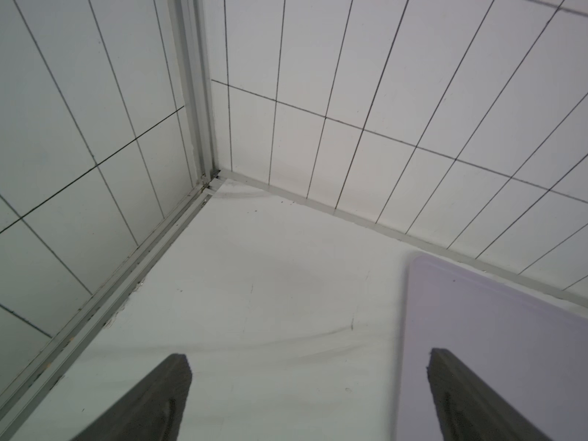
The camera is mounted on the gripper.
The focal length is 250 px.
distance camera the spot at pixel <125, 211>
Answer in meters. 0.339
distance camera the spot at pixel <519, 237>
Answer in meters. 0.389
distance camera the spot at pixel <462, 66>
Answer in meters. 0.285
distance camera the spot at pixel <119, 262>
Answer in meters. 0.348
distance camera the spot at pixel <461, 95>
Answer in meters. 0.303
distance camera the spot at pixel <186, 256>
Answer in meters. 0.333
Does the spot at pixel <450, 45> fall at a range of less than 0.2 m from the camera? no
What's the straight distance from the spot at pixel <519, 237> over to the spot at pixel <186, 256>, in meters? 0.502
